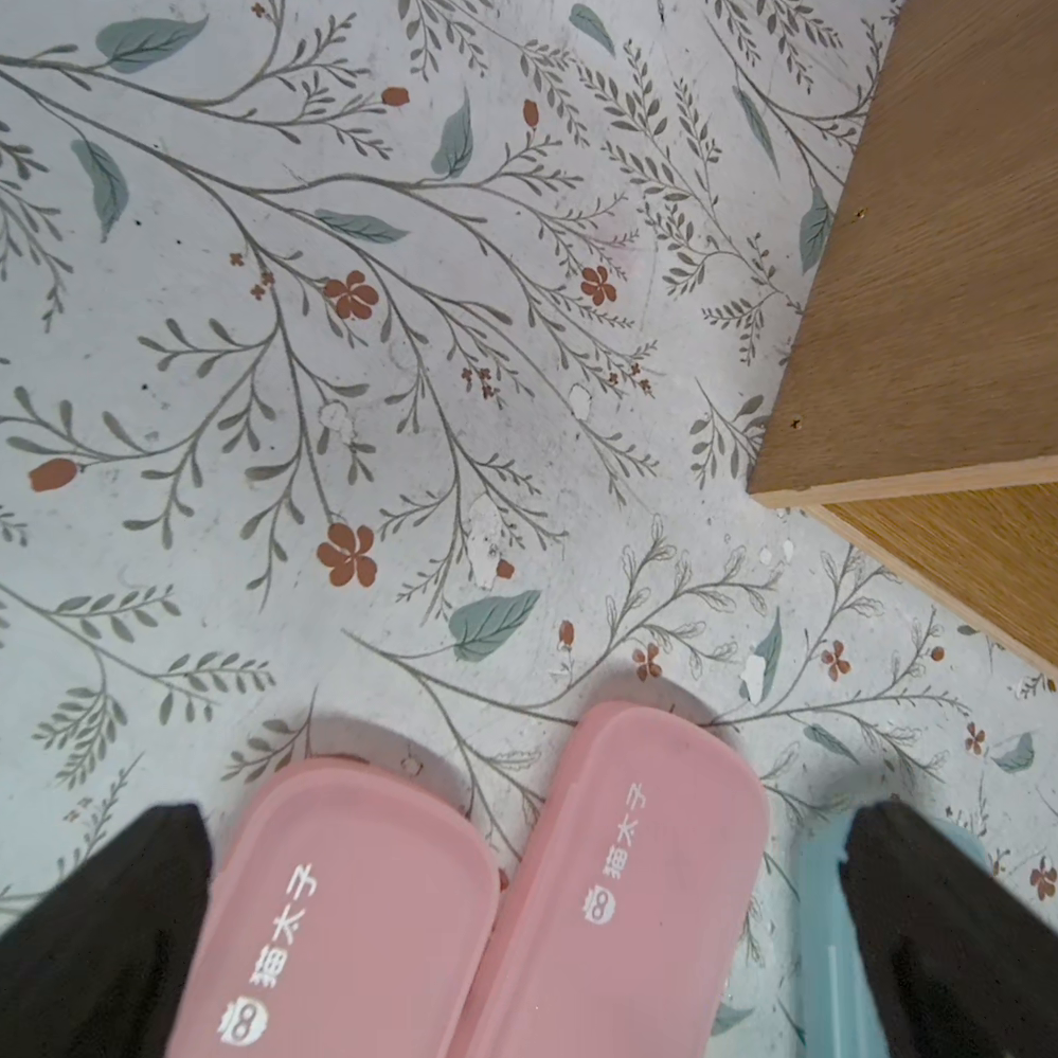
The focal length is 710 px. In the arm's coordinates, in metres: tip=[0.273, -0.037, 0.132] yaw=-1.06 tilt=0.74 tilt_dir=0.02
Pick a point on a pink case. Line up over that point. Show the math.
Pink case: at (620, 928)
Spot straight below the gripper: (378, 694)
Error right in the image: about 0.069 m
Error up in the image: about -0.064 m
Image right, in the arm's axes = (cos(yaw), sin(yaw)) = (cos(-1.06), sin(-1.06)) = (0.489, -0.872)
Image up, in the arm's axes = (-sin(yaw), cos(yaw)) = (0.872, 0.489)
Move = error right * image right + error up * image up = 0.069 * (0.489, -0.872) + (-0.064) * (0.872, 0.489) = (-0.022, -0.091) m
Target = tip + move = (0.273, -0.037) + (-0.022, -0.091) = (0.251, -0.128) m
Length of the move = sqrt((-0.022)^2 + (-0.091)^2) = 0.094 m
Lined up already (within 0.02 m)? 0.094 >= 0.02, so no
